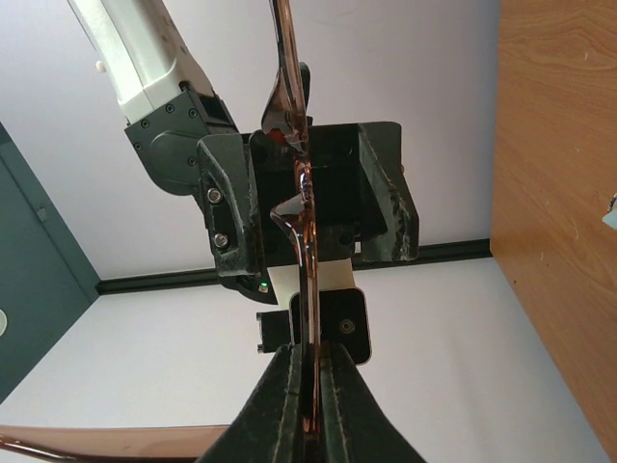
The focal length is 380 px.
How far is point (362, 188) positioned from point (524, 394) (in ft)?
1.665

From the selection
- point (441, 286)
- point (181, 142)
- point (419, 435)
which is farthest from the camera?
point (441, 286)

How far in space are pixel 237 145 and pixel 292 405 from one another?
0.395 feet

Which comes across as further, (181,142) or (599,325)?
(599,325)

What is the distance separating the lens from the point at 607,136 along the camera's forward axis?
1.097 ft

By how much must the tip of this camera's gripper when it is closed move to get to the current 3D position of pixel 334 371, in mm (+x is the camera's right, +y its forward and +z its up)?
(5, -18, 6)

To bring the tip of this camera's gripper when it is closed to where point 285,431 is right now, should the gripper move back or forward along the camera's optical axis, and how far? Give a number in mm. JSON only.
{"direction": "back", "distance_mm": 37}

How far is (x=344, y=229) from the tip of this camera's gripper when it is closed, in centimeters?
10.7

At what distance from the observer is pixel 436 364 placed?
599 millimetres

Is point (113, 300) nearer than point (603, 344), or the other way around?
point (603, 344)

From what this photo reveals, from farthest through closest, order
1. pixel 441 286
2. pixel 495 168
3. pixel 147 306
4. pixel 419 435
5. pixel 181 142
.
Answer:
1. pixel 147 306
2. pixel 441 286
3. pixel 495 168
4. pixel 419 435
5. pixel 181 142

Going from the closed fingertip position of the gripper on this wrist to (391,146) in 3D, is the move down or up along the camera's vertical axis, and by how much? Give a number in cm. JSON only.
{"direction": "up", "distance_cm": 7.1}

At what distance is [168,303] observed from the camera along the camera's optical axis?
2.882 ft

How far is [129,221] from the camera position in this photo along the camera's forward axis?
0.868 metres

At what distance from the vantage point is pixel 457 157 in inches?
28.02

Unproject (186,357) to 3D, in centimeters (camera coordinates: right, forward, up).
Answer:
(-22.5, 71.2, -23.6)

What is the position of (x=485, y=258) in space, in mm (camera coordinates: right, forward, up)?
(377, 785, -55)

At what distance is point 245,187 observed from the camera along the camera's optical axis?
0.442 ft

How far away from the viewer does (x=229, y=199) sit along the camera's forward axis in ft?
0.444

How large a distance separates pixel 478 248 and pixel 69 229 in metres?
0.946

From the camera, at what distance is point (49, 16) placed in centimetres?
65.7

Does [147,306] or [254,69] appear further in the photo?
[147,306]

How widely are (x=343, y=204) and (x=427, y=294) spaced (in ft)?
1.980

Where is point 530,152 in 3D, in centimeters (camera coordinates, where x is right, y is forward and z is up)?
(30.2, 50.1, 10.7)

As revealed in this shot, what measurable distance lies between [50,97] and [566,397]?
3.328ft

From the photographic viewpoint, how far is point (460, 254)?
2.611 feet

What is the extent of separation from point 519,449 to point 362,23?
0.656 m
